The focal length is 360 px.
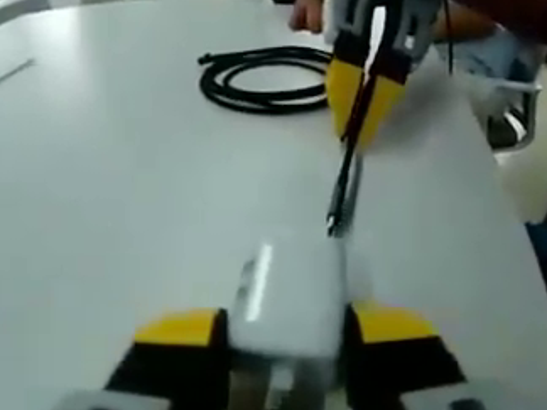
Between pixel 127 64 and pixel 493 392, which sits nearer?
pixel 493 392

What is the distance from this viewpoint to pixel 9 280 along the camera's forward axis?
0.146 metres

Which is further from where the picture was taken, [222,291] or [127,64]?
[127,64]

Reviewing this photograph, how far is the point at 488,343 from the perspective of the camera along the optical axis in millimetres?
123

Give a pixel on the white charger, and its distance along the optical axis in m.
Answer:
(289, 301), 0.104 m

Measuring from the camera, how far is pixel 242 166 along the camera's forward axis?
0.219 meters

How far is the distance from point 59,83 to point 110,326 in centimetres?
33.1

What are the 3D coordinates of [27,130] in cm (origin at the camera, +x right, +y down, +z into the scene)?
(-22.2, -5.7, 26.1)

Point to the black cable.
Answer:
(346, 172)

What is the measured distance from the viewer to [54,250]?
16.4 cm

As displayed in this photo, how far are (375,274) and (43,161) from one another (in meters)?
0.237

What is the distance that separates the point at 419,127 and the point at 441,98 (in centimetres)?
6.6

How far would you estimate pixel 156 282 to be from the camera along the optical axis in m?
0.155

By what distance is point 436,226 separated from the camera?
0.575 ft

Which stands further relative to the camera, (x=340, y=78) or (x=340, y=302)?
(x=340, y=78)

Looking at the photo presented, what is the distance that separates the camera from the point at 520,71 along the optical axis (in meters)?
0.812

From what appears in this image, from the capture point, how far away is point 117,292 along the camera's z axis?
0.149 m

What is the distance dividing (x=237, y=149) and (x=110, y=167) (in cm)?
8.7

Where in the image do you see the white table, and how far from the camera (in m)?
[36,211], 0.186 m

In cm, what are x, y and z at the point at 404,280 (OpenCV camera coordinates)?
(5.8, 3.6, 15.2)
